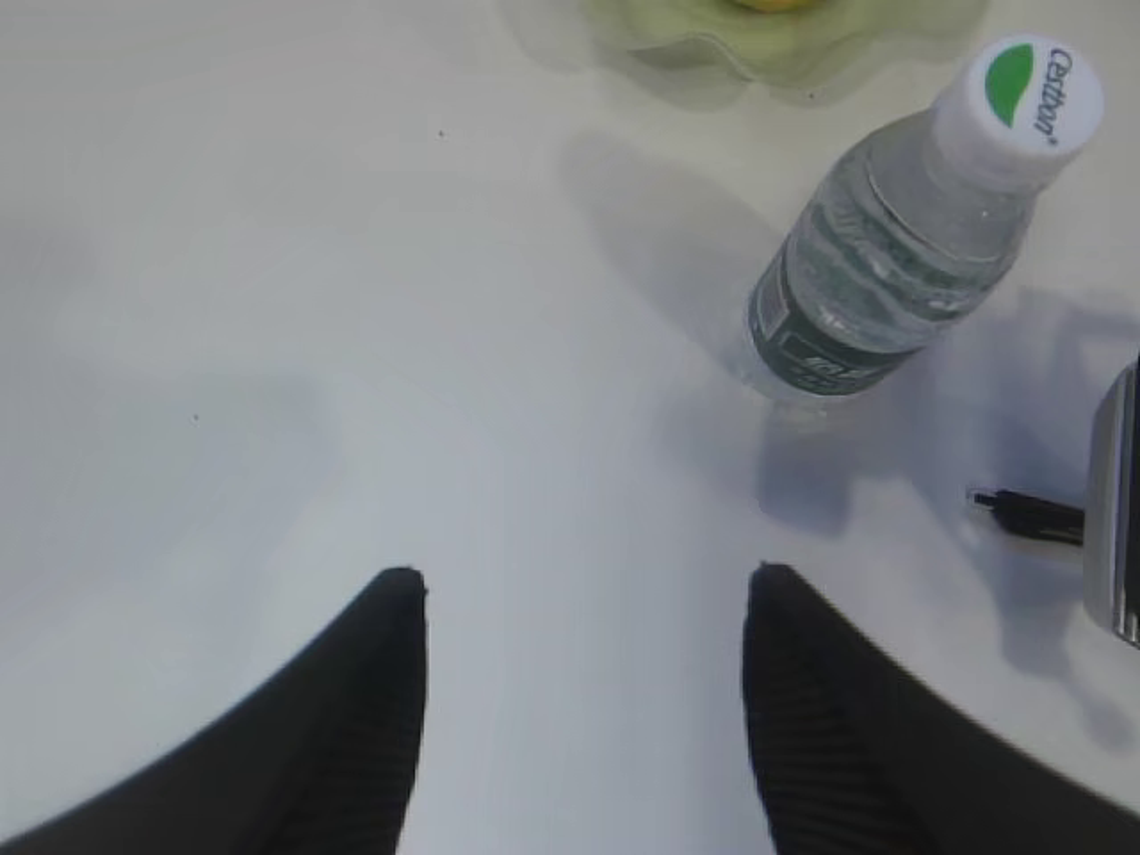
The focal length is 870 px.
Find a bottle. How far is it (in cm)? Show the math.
Position in the image: (903, 239)
Edges: (850, 150), (990, 289)
Apparent span = sqrt((990 - 850)**2 + (289 - 150)**2) = 197 px
Actual span ~ 5.4 cm
Depth = focal length * actual span / apparent span = 870 * 5.4 / 197 = 23.8 cm
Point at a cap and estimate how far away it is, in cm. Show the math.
Position in the image: (1019, 114)
Edges: (970, 67), (1070, 161)
Apparent span = sqrt((1070 - 970)**2 + (161 - 67)**2) = 137 px
Actual span ~ 2.9 cm
Depth = focal length * actual span / apparent span = 870 * 2.9 / 137 = 18.4 cm
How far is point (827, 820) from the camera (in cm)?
8.7
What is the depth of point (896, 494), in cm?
34.4
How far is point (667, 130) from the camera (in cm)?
38.2
